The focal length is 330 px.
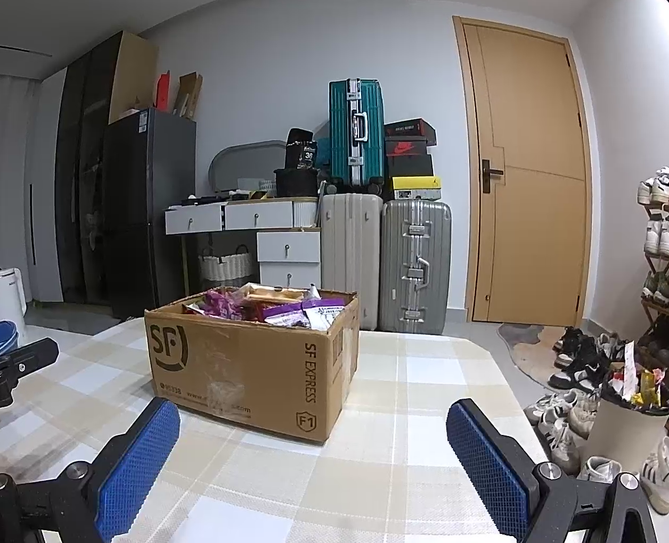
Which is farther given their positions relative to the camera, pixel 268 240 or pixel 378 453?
pixel 268 240

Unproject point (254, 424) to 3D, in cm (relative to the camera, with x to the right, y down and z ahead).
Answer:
(-7.7, 14.7, 28.7)

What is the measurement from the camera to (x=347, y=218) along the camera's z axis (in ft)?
6.712

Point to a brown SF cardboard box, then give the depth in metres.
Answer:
(245, 362), 0.280 metres

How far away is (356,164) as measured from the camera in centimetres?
209.8

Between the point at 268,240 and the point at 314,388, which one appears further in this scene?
the point at 268,240

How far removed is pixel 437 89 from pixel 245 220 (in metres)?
1.893

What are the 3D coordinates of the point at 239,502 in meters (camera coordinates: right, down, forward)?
(-0.070, 0.172, 0.194)

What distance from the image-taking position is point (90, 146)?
2172 mm

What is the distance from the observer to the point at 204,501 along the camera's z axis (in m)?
0.189

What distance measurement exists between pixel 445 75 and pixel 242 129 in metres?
1.797

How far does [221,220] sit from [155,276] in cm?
64.8

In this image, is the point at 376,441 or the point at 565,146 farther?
the point at 565,146

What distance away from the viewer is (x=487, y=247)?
7.901 ft

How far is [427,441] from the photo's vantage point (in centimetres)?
27.6

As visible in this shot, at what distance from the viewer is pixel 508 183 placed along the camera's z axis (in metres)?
2.324

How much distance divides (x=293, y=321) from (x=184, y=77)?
3.187m

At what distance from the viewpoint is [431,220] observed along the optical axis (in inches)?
79.10
